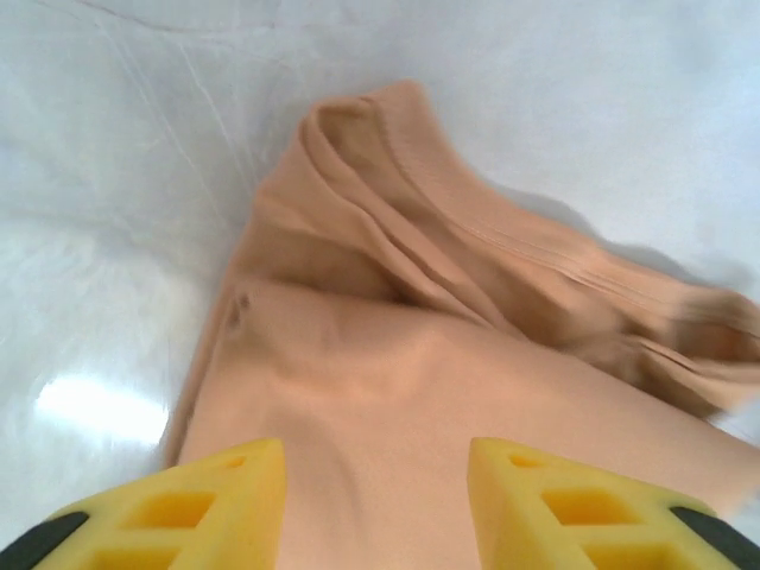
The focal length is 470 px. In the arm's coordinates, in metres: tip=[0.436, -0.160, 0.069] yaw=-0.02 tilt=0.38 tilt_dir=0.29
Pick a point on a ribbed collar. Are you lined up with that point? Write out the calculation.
Ribbed collar: pixel (394, 151)
Going straight down, the gripper lands at: (330, 380)
Error right in the picture: about 0.021 m
Error up in the picture: about 0.057 m
Picture right, in the arm's axes = (cos(yaw), sin(yaw)) = (cos(-0.02), sin(-0.02)) = (1.000, -0.020)
Picture up, in the arm's axes = (-sin(yaw), cos(yaw)) = (0.020, 1.000)
Move = error right * picture right + error up * picture up = 0.021 * (1.000, -0.020) + 0.057 * (0.020, 1.000) = (0.022, 0.057) m
Target = tip + move = (0.436, -0.160) + (0.022, 0.057) = (0.458, -0.103) m
Distance to move = sqrt(0.022^2 + 0.057^2) = 0.061 m
Lined up (within 0.02 m)? 0.061 >= 0.02, so no
